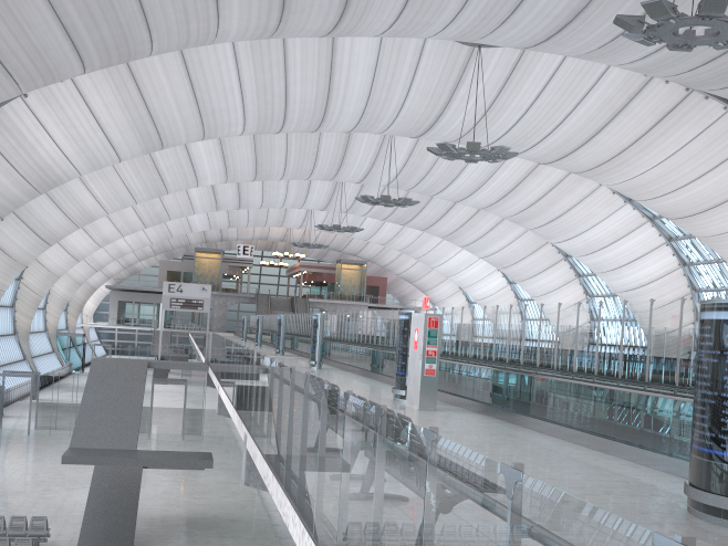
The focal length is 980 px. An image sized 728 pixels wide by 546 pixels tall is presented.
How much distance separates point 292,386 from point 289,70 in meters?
37.5

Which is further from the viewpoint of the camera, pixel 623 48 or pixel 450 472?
pixel 623 48

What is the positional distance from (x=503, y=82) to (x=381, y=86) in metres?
5.72

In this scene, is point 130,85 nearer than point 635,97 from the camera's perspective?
Yes

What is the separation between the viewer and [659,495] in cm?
930

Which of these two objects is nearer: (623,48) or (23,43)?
(23,43)

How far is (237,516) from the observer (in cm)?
3216

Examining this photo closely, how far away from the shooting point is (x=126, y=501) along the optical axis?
28597 millimetres

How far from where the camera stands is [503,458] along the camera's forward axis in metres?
11.6

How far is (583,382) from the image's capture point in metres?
13.8

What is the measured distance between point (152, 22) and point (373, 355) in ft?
38.3

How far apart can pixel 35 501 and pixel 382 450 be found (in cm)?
3125

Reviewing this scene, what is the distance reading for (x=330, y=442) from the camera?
6.11 metres

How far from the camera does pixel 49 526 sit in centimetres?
2919

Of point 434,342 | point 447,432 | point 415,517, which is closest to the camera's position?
point 415,517

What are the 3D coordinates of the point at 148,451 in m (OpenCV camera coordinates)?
(-5.57, 4.64, 25.57)

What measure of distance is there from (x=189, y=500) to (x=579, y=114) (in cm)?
2632

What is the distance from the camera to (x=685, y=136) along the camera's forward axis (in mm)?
47978

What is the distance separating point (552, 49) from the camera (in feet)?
118

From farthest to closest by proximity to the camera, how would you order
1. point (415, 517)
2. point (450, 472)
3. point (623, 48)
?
point (623, 48)
point (415, 517)
point (450, 472)

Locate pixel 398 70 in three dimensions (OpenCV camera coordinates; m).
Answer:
(1.61, -9.20, 45.14)

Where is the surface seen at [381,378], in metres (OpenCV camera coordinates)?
(0.48, 2.97, 27.43)

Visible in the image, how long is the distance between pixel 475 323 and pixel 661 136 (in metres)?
27.8
